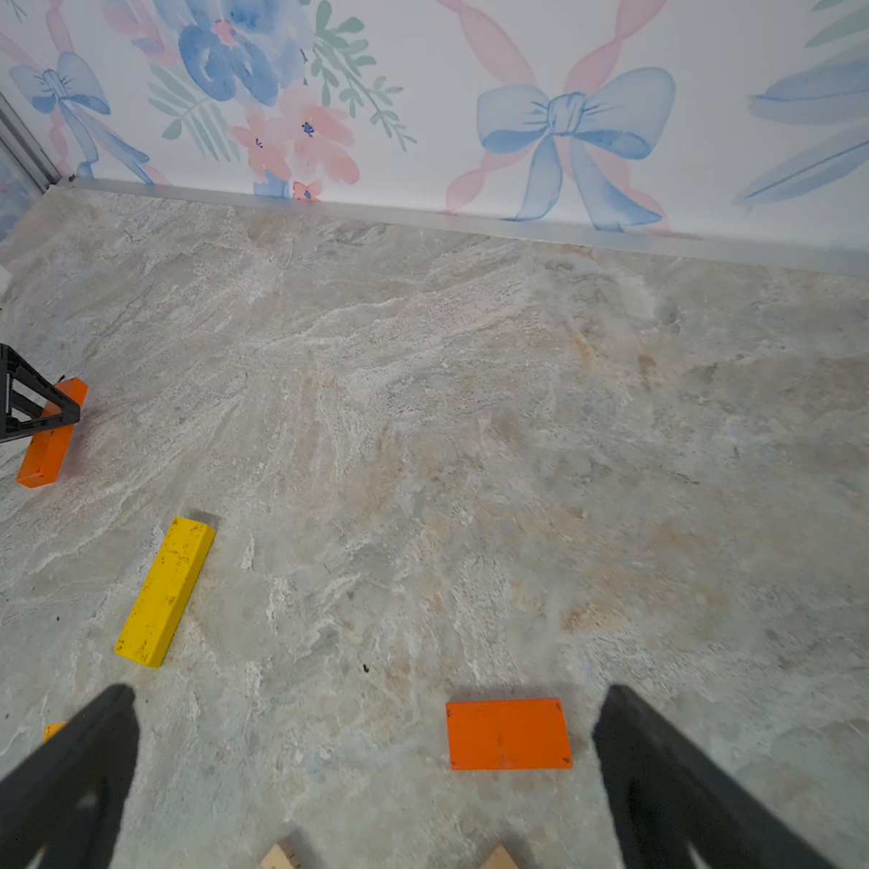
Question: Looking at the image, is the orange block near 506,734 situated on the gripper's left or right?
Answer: right

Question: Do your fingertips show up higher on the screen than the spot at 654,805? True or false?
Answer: True

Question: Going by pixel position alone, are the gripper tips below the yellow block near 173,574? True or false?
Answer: True

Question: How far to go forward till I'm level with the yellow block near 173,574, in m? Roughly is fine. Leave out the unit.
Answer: 0.19

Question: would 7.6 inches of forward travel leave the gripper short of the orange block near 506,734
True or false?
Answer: False

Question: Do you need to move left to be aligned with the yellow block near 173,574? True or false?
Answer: True

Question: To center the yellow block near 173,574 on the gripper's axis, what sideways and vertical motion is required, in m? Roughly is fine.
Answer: left by 0.14, down by 0.14

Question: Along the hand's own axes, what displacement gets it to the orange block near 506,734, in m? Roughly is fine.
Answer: right by 0.07, down by 0.16, forward by 0.10

